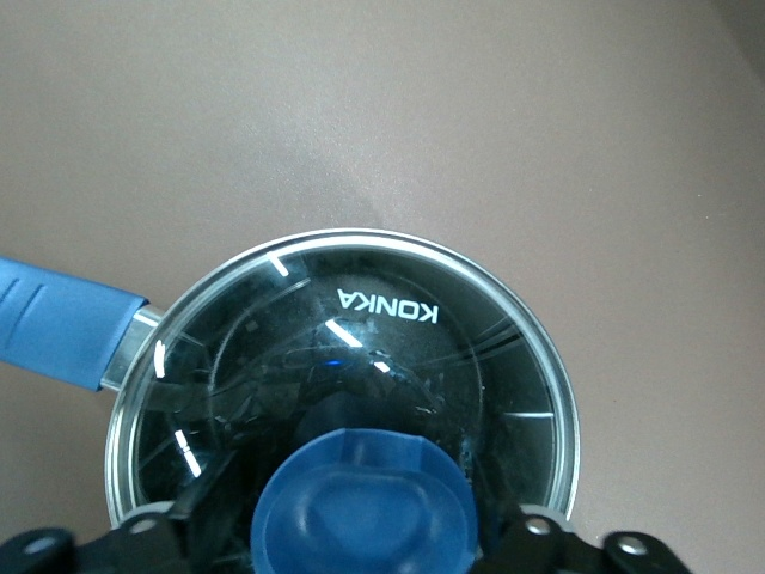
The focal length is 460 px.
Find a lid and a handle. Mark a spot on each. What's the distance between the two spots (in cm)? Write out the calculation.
Lid: at (323, 331), depth ≈ 16.4 cm
Handle: at (65, 323), depth ≈ 16.0 cm
Gap across the image ≈ 9.0 cm
Depth gap = 16.4 − 16.0 = 0.4 cm
Total distance = √(gap across the image² + depth gap²) = √(9.0² + 0.4²) = 9.0 cm
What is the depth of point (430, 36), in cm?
25.2
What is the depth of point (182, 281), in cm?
24.2
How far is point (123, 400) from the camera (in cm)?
16.0
